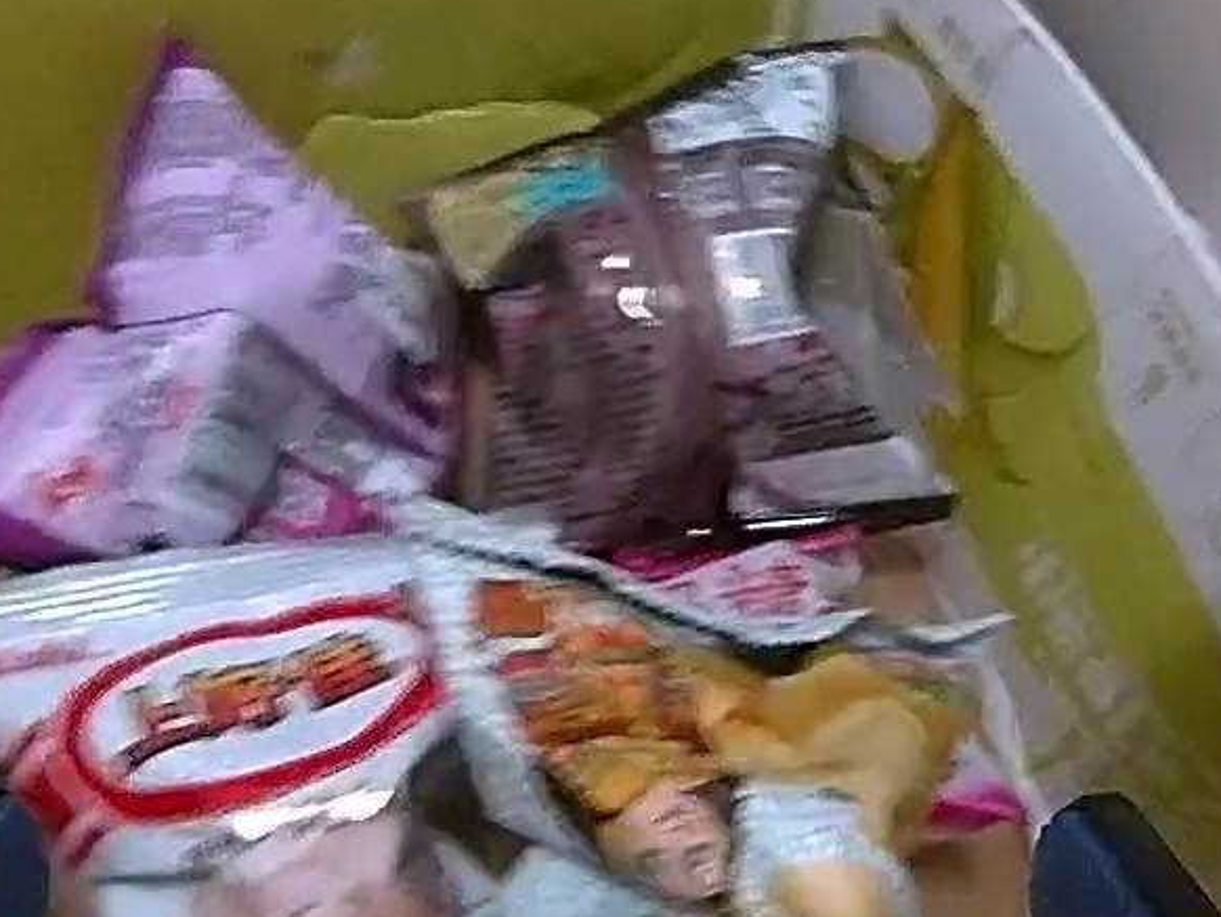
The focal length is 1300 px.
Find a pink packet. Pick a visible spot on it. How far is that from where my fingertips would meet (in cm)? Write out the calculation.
Where the fingertips would meet: at (546, 792), depth ≈ 13.1 cm
Pink packet: at (212, 219), depth ≈ 23.7 cm
Ahead = object depth − fingertip depth = 23.7 − 13.1 = 10.6 cm
Right of the fingertips ≈ -6.3 cm
Down from the fingertips ≈ -8.0 cm
Total distance = √(ahead² + right² + down²) = √(10.6² + (-6.3)² + (-8.0)²) = 14.7 cm
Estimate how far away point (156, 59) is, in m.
0.262
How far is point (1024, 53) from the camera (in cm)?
24.6
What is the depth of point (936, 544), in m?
0.296
